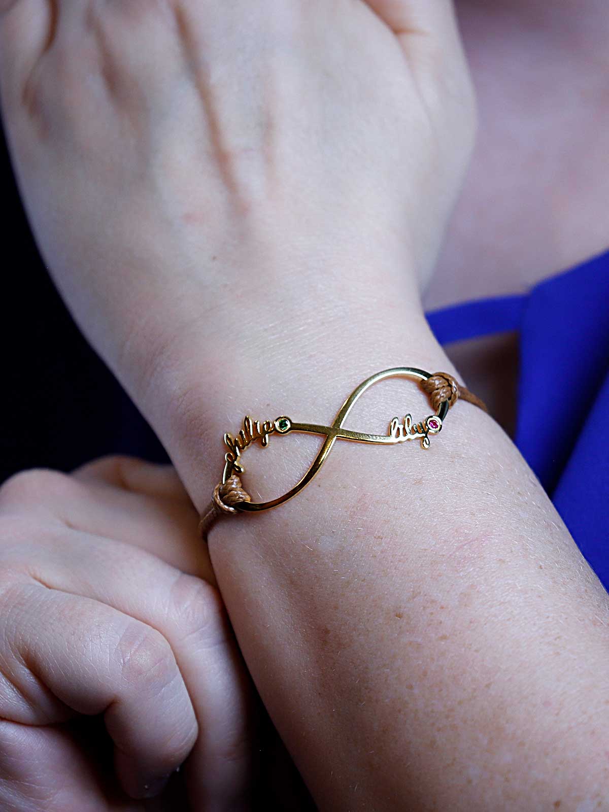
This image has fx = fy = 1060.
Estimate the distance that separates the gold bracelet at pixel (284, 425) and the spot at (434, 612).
approx. 4.2cm
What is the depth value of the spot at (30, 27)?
approx. 23.5cm
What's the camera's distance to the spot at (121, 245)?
approx. 20.9cm
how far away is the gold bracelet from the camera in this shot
approx. 18.6cm
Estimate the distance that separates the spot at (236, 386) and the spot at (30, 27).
approx. 10.3cm
